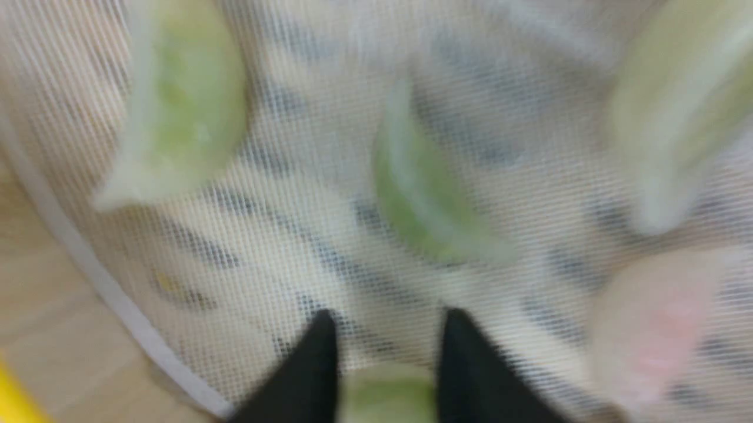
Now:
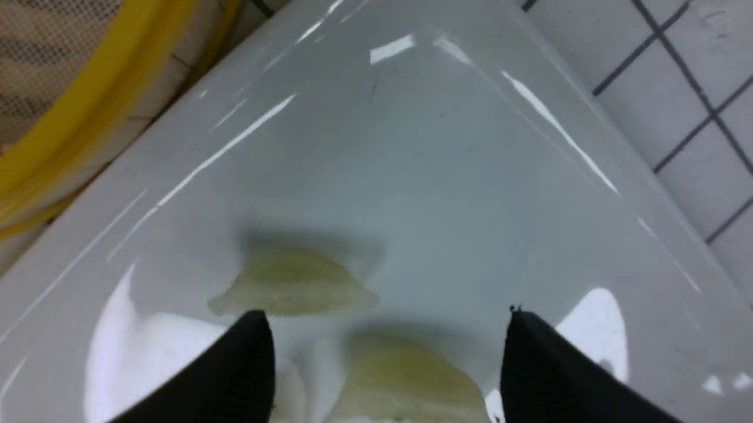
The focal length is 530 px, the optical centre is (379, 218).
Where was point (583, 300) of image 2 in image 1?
out of view
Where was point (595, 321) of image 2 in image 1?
out of view
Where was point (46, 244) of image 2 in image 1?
out of view
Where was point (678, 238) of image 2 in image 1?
out of view
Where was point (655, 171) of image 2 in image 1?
out of view
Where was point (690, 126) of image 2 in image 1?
out of view
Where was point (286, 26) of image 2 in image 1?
out of view
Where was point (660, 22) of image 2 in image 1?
out of view
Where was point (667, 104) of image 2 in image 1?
out of view
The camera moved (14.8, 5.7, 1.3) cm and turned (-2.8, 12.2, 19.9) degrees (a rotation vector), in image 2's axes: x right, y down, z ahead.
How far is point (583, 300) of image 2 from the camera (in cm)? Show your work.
Match in image 1: out of view, so can't triangulate
Depth by eye ≈ 17.9 cm
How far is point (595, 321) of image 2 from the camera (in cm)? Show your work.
Match in image 1: out of view, so can't triangulate
Depth by eye ≈ 18.1 cm
